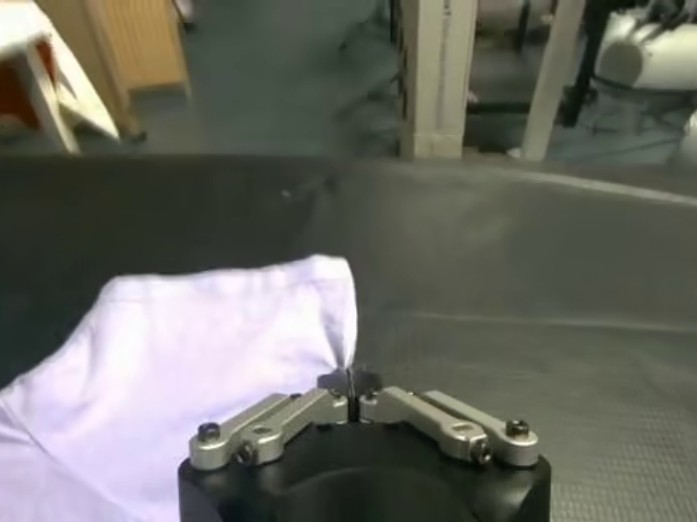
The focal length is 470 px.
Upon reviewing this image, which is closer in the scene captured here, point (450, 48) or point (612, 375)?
point (612, 375)

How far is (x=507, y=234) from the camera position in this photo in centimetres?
33.0

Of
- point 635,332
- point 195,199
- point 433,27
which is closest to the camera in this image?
point 635,332

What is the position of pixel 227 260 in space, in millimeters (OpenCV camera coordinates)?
(-84, 0, 321)

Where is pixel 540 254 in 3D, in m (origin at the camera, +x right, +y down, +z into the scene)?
(0.125, -0.004, 0.313)

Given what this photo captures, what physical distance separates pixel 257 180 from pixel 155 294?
15.5 cm

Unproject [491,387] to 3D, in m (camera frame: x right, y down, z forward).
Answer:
(0.072, 0.064, 0.237)

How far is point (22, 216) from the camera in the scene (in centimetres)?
37.6

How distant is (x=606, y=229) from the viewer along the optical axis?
330 mm

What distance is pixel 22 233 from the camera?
0.358 meters

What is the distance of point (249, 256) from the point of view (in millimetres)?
325

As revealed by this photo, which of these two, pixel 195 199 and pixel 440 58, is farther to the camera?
pixel 440 58

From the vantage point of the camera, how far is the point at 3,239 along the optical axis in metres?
0.353

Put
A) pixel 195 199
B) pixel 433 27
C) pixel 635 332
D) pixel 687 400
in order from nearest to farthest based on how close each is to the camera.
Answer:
pixel 687 400, pixel 635 332, pixel 195 199, pixel 433 27

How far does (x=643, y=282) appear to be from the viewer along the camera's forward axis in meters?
0.289

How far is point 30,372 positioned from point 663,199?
43.5cm

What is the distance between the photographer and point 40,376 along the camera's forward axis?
244 mm

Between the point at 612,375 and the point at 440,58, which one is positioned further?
the point at 440,58

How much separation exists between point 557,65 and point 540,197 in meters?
0.935

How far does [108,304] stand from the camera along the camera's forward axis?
0.276 meters

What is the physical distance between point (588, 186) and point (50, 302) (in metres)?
0.399

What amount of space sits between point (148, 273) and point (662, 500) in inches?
12.00

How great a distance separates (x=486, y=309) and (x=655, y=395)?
0.090m
